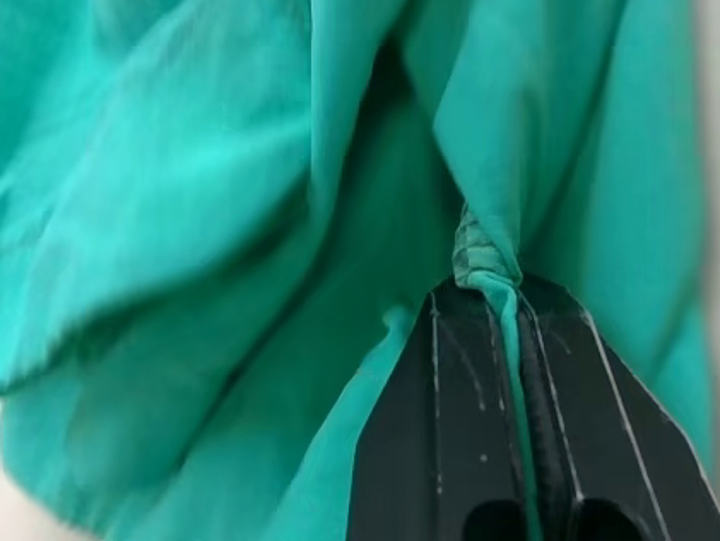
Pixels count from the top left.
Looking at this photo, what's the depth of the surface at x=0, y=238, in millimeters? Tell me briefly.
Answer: The z-distance from the camera to the surface at x=0, y=238 is 129 mm.
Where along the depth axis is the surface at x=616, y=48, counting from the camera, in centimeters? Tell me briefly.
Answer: Looking through the camera, the surface at x=616, y=48 is about 9.1 cm away.
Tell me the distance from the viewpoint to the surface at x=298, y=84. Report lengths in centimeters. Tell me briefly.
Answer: In this image, the depth of the surface at x=298, y=84 is roughly 9.2 cm.
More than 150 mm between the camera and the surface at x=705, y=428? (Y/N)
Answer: N.
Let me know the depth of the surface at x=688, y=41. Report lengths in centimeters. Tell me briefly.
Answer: In camera coordinates, the surface at x=688, y=41 has a depth of 8.9 cm.
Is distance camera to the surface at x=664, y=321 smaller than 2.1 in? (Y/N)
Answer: N.
